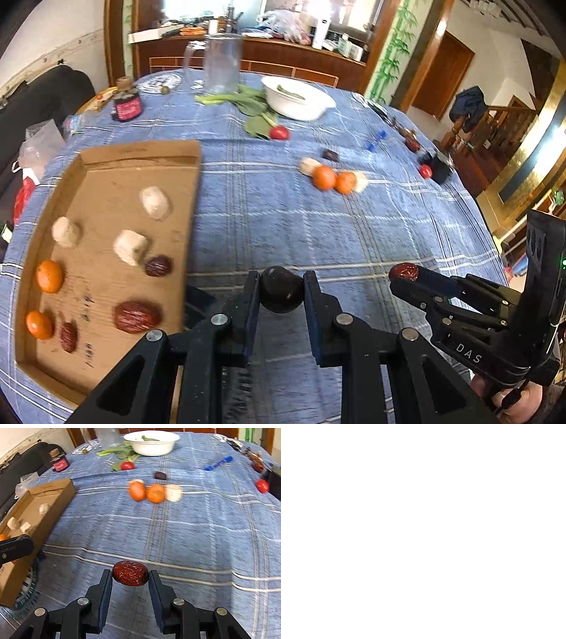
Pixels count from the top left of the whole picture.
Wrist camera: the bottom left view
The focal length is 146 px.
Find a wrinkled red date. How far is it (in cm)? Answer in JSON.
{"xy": [130, 573], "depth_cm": 11.2}
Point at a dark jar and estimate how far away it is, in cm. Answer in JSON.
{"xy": [59, 462], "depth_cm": 44.0}
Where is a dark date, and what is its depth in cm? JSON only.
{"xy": [160, 475], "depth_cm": 26.8}
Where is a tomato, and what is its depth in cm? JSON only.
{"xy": [127, 466], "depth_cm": 30.6}
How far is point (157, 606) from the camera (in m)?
0.081
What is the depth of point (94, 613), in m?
0.071
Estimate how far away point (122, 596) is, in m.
0.159
